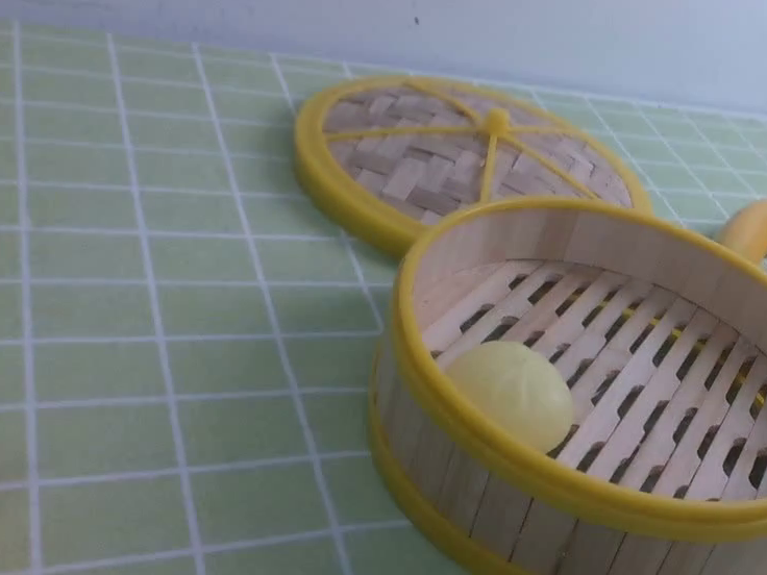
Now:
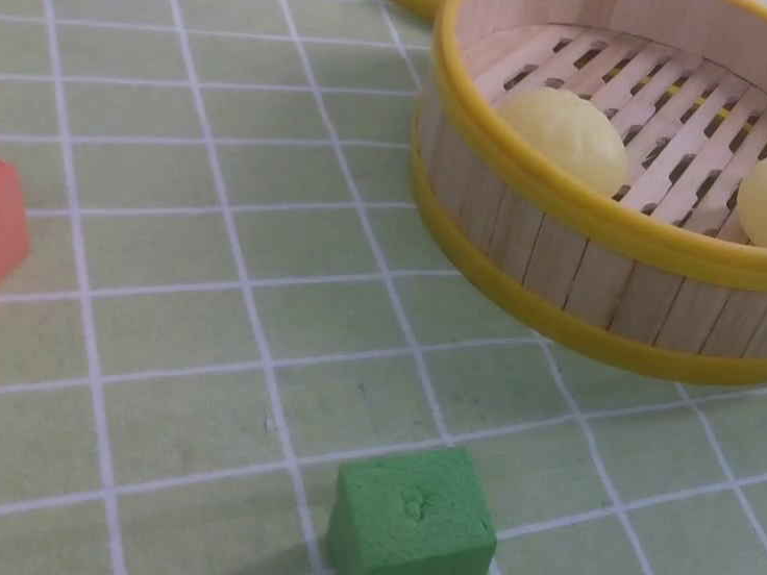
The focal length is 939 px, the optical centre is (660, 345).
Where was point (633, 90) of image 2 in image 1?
[585, 321]
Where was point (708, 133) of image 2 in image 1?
[656, 362]
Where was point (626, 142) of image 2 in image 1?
[575, 380]
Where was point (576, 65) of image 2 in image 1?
[531, 299]
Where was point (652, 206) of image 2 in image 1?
[600, 445]
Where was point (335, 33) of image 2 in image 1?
[301, 276]
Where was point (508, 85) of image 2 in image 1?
[464, 327]
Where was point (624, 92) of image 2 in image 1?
[577, 325]
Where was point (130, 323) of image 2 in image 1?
out of view
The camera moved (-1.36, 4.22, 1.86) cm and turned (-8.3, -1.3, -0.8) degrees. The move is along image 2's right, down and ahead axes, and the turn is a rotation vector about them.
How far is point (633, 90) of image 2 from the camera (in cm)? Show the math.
Same point in image 1: (585, 321)
Lens distortion: small
With the camera's turn undone = (585, 321) rotated by (8.3, 1.3, 0.8) degrees = (607, 183)
Disparity in y = 183 − 90 = 93 px
Pixels from centre = 183 − 345 = -162 px
Depth = (focal length × move down − pixels from centre × move ahead) ÷ disparity = (939 × 4.22 − (-162) × 1.86) ÷ 93 = (3962.58 − (-301.32)) ÷ 93 = 4263.9 ÷ 93 = 45.8 cm
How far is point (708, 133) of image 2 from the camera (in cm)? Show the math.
Same point in image 1: (656, 362)
Lens distortion: small
With the camera's turn undone = (656, 362) rotated by (8.3, 1.3, 0.8) degrees = (678, 225)
Disparity in y = 225 − 133 = 92 px
Pixels from centre = 225 − 345 = -120 px
Depth = (focal length × move down − pixels from centre × move ahead) ÷ disparity = (939 × 4.22 − (-120) × 1.86) ÷ 92 = (3962.58 − (-223.2)) ÷ 92 = 4185.78 ÷ 92 = 45.5 cm
